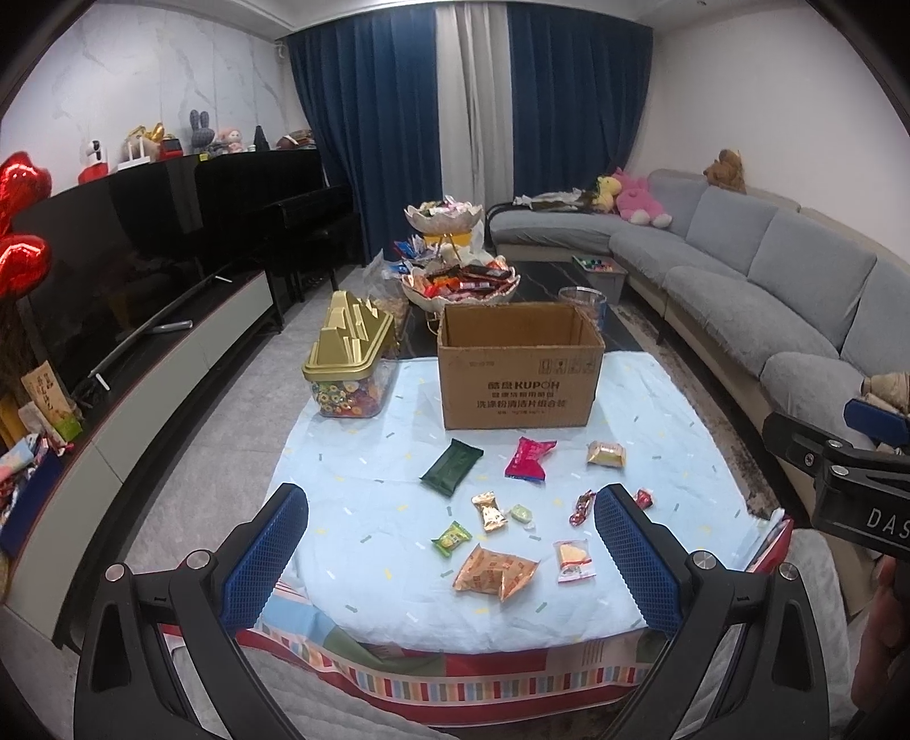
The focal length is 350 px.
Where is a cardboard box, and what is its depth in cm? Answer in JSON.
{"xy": [516, 366], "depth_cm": 46.7}
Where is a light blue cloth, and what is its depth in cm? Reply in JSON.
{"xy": [364, 553], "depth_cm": 38.0}
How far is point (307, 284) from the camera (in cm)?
232.6
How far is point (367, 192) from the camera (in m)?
2.425
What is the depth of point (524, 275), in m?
1.129
